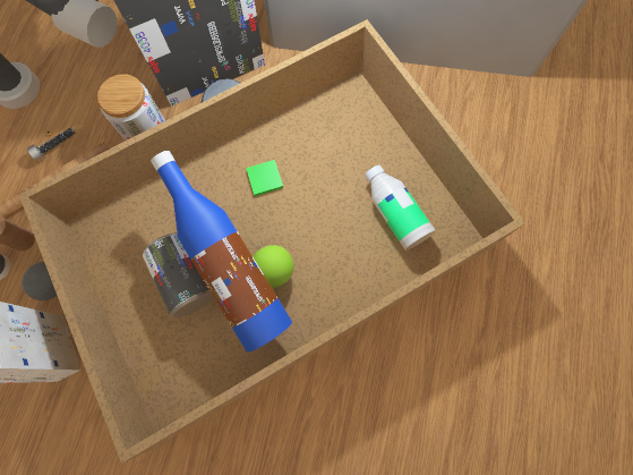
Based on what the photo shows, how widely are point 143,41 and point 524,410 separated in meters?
0.771

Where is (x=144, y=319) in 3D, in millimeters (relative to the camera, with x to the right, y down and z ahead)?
(-270, 127, 745)

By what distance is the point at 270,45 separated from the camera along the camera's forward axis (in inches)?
34.85

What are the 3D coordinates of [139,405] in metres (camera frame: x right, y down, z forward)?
(-0.257, 0.242, 0.699)

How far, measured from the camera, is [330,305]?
2.464 ft

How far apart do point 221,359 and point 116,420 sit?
0.564 ft

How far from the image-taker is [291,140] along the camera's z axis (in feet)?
2.717

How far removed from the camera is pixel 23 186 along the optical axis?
809 mm

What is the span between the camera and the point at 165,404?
2.338 ft

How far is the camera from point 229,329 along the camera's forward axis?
74.1 centimetres

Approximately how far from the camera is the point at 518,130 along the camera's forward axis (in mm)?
834

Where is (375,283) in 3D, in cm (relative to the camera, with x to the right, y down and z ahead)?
(9.1, 7.1, 76.0)

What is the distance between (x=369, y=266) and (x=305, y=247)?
0.107 meters

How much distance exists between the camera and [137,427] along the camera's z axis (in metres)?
0.652

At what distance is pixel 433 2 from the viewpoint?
72.4 cm
